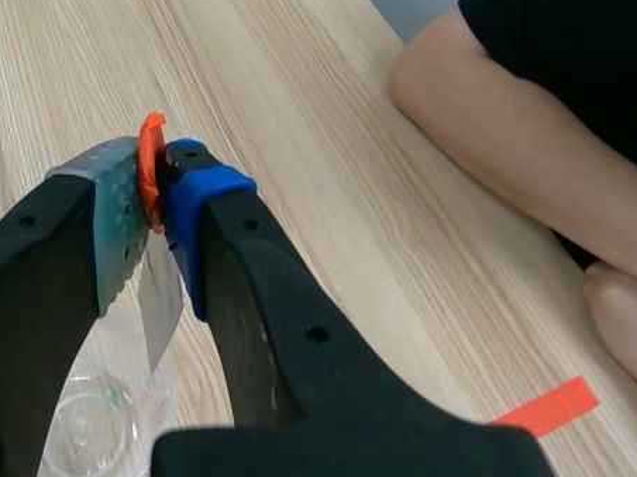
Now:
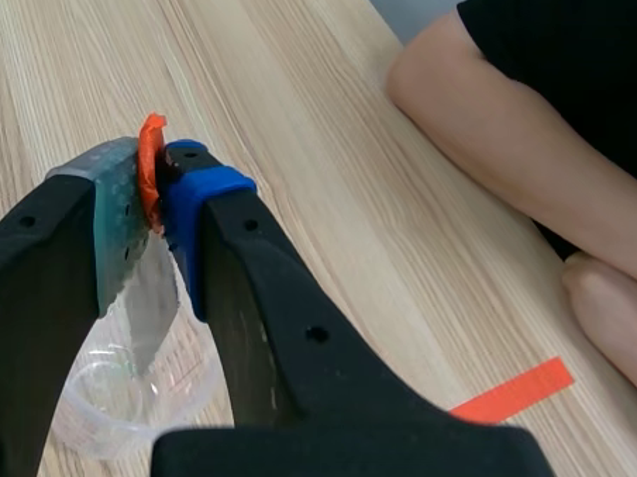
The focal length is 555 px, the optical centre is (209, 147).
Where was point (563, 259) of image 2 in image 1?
[583, 271]
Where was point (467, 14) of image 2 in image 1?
[469, 10]
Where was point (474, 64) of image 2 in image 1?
[477, 62]
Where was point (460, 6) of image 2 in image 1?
[461, 2]
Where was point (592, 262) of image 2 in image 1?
[614, 273]
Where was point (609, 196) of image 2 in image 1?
[630, 201]
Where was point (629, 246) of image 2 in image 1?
out of view
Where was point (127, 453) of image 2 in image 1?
out of view
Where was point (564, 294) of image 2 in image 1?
[585, 307]
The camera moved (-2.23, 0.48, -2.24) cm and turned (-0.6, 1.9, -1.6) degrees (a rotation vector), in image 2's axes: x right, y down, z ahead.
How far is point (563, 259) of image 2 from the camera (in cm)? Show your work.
In image 1: (583, 271)
Lens distortion: too large to triangulate
Depth ≈ 46.2 cm
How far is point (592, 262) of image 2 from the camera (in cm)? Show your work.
In image 1: (614, 273)
Lens distortion: too large to triangulate
Depth ≈ 41.5 cm
